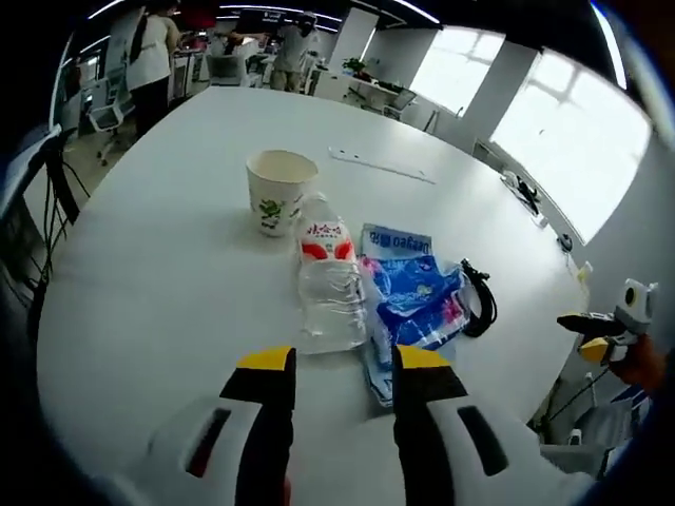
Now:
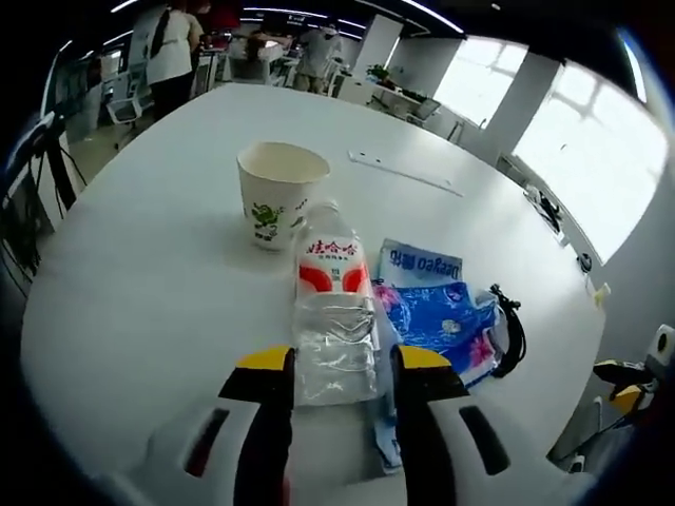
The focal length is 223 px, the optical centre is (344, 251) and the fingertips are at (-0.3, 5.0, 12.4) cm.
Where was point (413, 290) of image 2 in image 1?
[391, 262]
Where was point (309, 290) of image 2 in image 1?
[310, 259]
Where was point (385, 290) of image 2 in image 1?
[369, 261]
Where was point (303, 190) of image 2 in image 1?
[299, 188]
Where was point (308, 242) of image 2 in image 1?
[305, 227]
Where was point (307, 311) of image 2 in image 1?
[308, 279]
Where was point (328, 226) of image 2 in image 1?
[318, 215]
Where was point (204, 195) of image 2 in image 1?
[208, 194]
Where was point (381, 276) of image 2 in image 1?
[363, 252]
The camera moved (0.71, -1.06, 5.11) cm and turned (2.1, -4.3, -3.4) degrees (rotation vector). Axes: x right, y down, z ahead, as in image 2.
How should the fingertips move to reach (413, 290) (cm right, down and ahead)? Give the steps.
Same point in image 1: (391, 262)
Lens distortion: too large to triangulate
Estimated depth ~ 19.3 cm
Right of the camera ~ 6.3 cm
Down from the camera ~ 3.6 cm
From the fingertips = (right, down, depth) - fingertips = (6.3, 3.6, 19.3) - (-0.3, 5.0, 12.4) = (6.6, -1.4, 6.9) cm
Would the fingertips close on that exact spot? no
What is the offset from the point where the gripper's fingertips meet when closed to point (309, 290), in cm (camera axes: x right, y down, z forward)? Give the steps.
Same point in image 1: (310, 259)
Lens distortion: too large to triangulate
Estimated depth ~ 13.6 cm
Right of the camera = (x - centre x) * depth / focal length = (309 - 344) * 13.6 / 223 = -2.1 cm
Down from the camera = (y - centre y) * depth / focal length = (290 - 251) * 13.6 / 223 = 2.4 cm
From the fingertips = (right, down, depth) - fingertips = (-2.1, 2.4, 13.6) - (-0.3, 5.0, 12.4) = (-1.8, -2.6, 1.2) cm
Would the fingertips close on that exact spot? no
